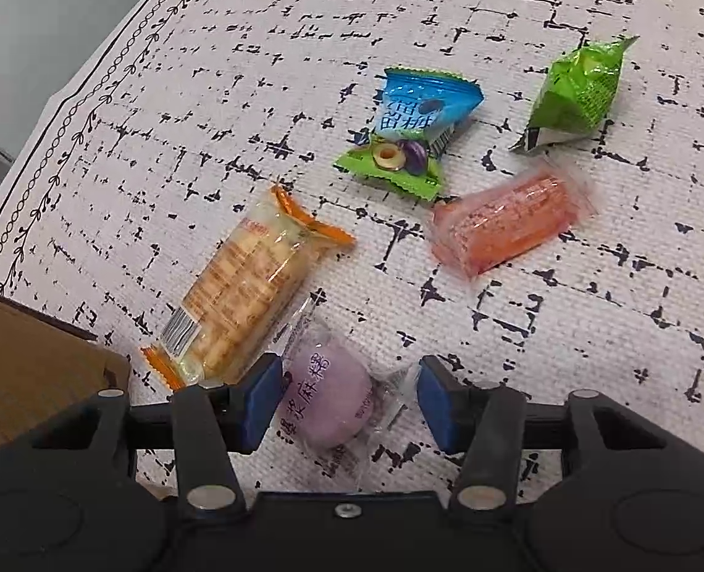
Which is at a greater distance from the camera, pixel column 107, row 310 or the bright green wrapper at column 579, row 91?
Answer: Pixel column 107, row 310
Is a translucent orange-pink sweet visible?
Answer: Yes
Please compare the white tablecloth at column 551, row 2 and pixel column 588, row 414 and say which is nearer to the camera.
Answer: Pixel column 588, row 414
Is pixel column 400, row 264 or pixel column 210, row 478 the nearer one?
Answer: Pixel column 210, row 478
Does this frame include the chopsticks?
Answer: No
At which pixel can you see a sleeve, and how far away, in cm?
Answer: I don't see the sleeve anywhere in the frame.
